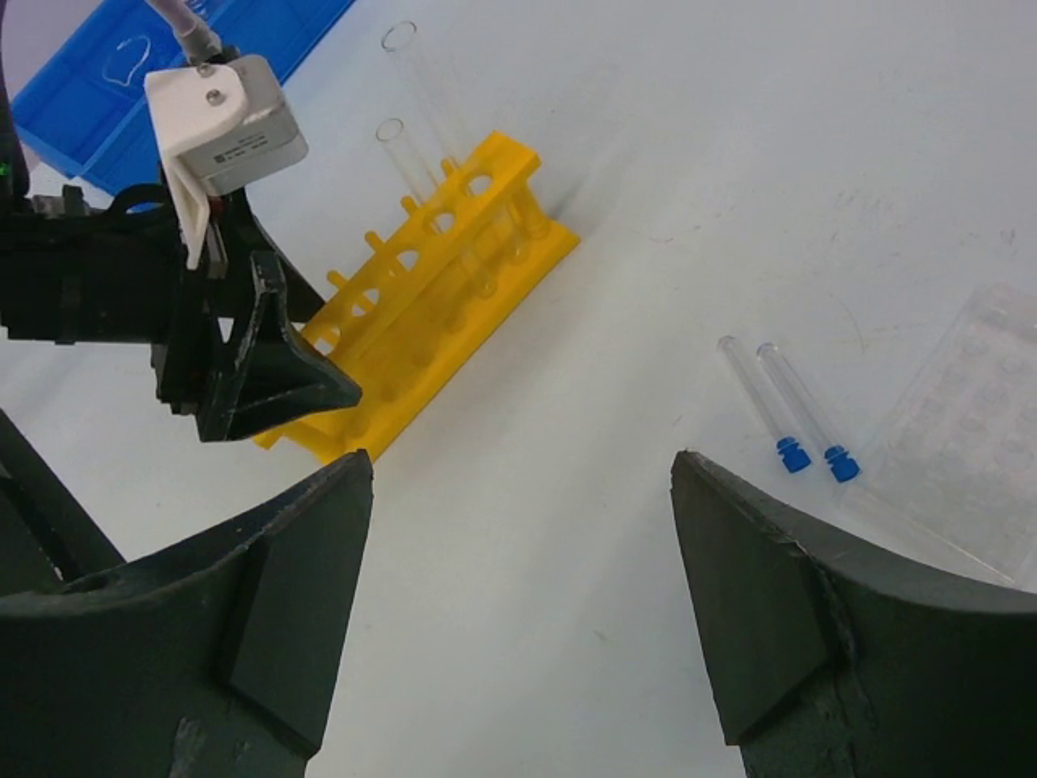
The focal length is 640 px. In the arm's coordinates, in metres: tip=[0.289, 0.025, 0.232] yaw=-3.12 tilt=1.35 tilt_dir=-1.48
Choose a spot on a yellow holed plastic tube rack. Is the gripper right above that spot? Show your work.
Yellow holed plastic tube rack: pixel (373, 323)
Going straight down, the gripper lands at: (643, 597)
Offset right in the image ≈ -0.132 m
Offset up in the image ≈ 0.146 m
Image right, in the arm's axes = (cos(yaw), sin(yaw)) = (cos(-3.12), sin(-3.12)) = (-1.000, -0.022)
Image up, in the arm's axes = (-sin(yaw), cos(yaw)) = (0.022, -1.000)
Move = offset right × image right + offset up × image up = -0.132 × (-1.000, -0.022) + 0.146 × (0.022, -1.000) = (0.135, -0.143) m
Target = tip + move = (0.289, 0.025) + (0.135, -0.143) = (0.424, -0.118) m
Length of the move = √(0.135² + (-0.143)²) = 0.197 m
Lined up (within 0.02 m)? 0.197 ≥ 0.02, so no
